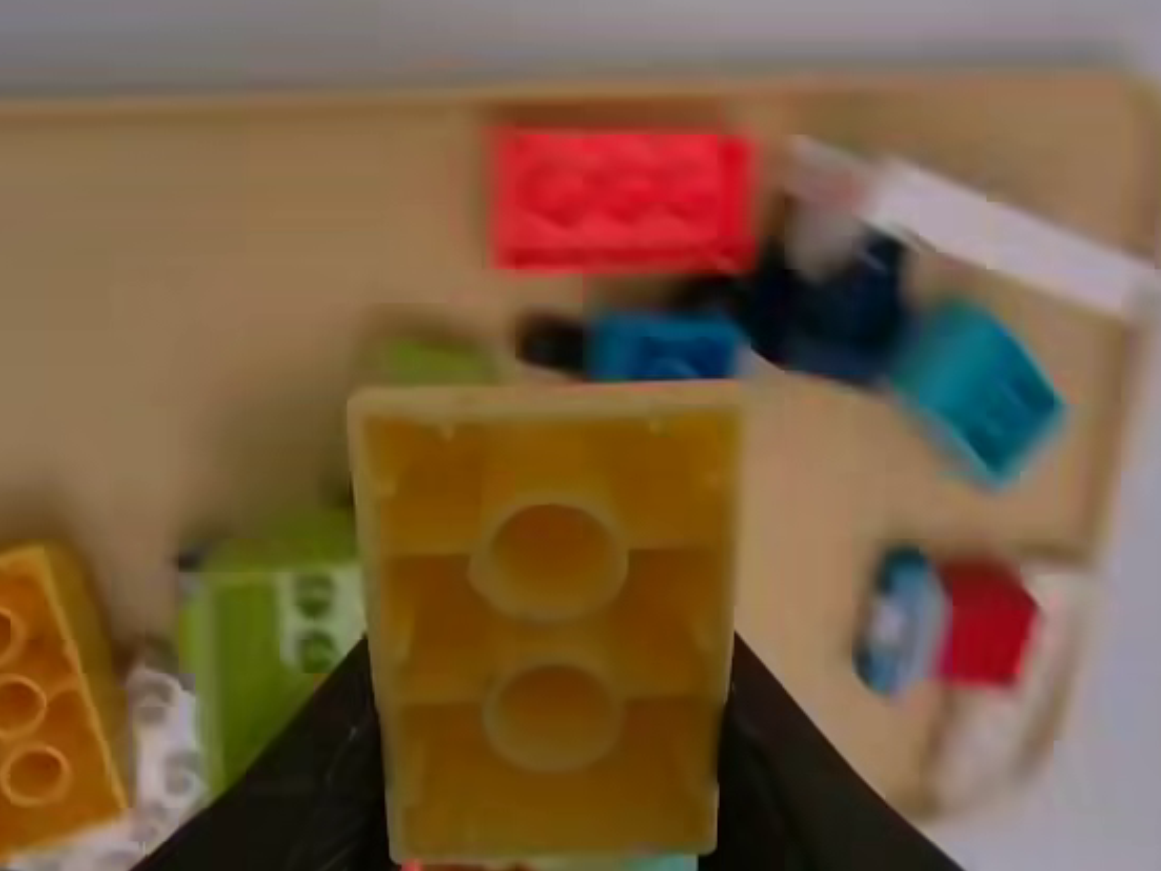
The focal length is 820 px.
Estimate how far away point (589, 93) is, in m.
0.193
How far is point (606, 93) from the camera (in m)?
0.194
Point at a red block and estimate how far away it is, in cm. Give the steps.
Position in the image: (587, 200)
Edge pixels: (625, 131), (625, 270)
Apparent size = 270 - 131 = 139 px
Actual size ≈ 3.3 cm
Distance from the camera = focal length · actual size / apparent size = 820 · 3.3 / 139 = 19.5 cm
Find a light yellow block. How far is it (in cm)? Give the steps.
Position in the image: (545, 529)
Edge pixels: (368, 626), (730, 619)
Apparent size = √((730 - 368)² + (626 - 619)²) = 362 px
Actual size ≈ 3.4 cm
Distance from the camera = focal length · actual size / apparent size = 820 · 3.4 / 362 = 7.7 cm
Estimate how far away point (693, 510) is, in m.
0.076
